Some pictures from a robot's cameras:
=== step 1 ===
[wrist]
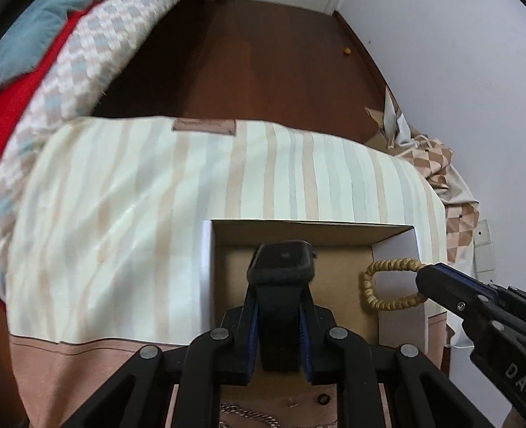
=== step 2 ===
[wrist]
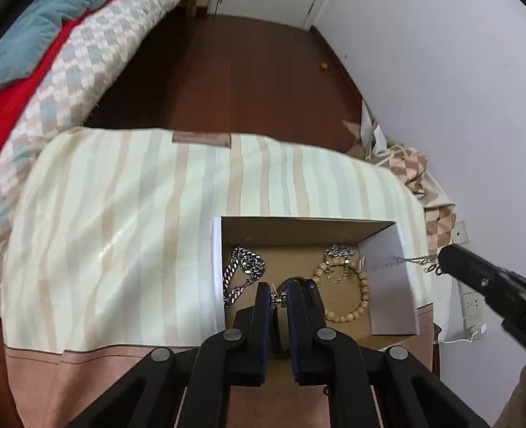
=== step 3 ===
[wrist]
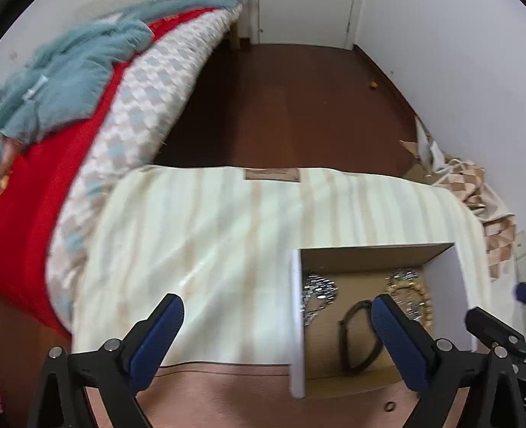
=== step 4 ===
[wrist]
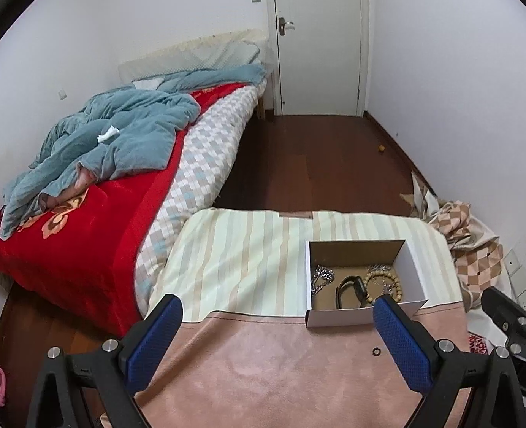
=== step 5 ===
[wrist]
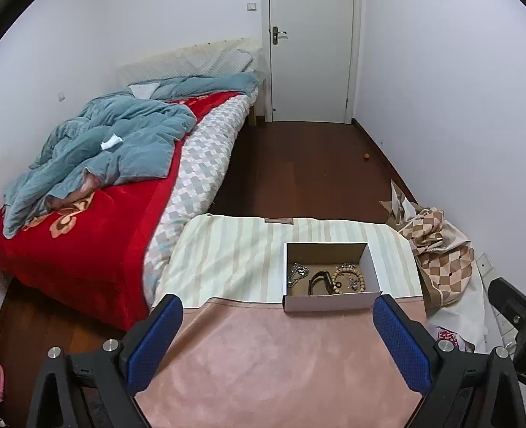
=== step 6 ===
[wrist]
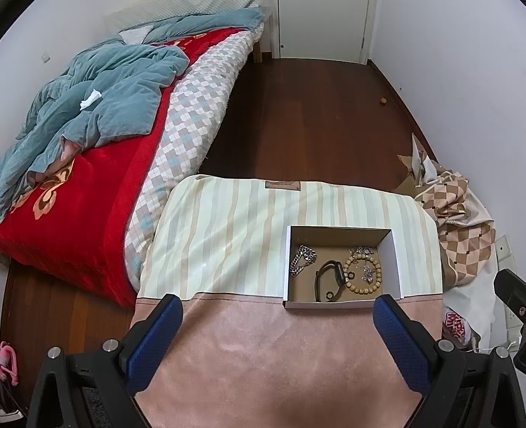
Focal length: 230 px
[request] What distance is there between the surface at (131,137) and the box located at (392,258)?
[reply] 70.1 cm
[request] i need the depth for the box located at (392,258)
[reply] 33.4 cm
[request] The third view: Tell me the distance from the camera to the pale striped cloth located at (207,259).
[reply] 25.2 cm
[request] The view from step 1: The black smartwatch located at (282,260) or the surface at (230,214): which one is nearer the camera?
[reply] The black smartwatch located at (282,260)
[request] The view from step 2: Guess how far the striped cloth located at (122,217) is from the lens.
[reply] 20.8 cm
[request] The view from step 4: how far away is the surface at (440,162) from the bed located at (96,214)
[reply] 155.3 cm
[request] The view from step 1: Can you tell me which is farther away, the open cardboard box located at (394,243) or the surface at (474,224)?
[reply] The surface at (474,224)
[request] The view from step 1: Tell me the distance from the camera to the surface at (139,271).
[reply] 18.1 cm
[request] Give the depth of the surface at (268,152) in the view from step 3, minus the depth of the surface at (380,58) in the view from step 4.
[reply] -56.0 cm
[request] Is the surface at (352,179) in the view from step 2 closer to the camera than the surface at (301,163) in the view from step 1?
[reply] No
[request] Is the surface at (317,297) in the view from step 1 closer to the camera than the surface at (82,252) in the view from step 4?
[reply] Yes
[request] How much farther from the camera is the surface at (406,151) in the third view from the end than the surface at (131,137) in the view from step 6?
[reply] 84.9 cm
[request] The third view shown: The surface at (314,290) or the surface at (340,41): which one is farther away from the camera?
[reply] The surface at (340,41)
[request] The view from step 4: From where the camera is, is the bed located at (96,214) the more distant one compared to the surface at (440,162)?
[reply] No
